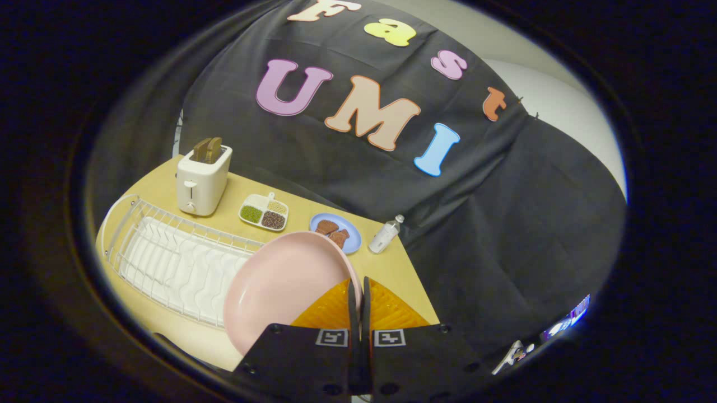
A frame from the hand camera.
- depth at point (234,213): 51.4 centimeters
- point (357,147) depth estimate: 81.5 centimeters
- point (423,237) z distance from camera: 115.2 centimeters
